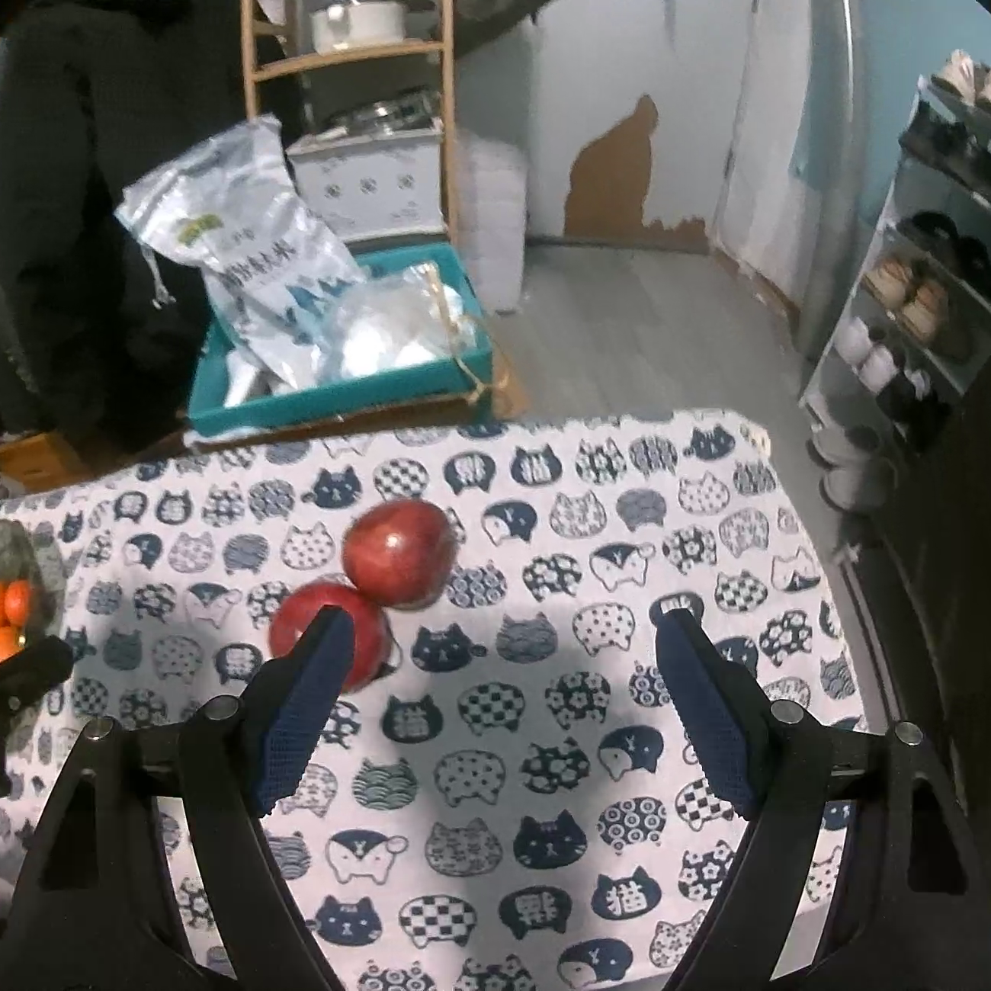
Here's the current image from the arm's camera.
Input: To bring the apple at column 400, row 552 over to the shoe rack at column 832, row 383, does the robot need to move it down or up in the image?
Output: up
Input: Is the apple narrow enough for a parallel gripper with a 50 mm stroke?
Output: no
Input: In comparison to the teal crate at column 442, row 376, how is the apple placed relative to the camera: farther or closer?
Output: closer
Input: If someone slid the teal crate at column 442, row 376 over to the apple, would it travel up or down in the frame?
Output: down
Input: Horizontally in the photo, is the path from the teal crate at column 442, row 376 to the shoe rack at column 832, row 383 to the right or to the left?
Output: right
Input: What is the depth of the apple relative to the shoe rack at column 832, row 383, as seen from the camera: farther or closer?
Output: closer
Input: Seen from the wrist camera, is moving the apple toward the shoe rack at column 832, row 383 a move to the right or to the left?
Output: right
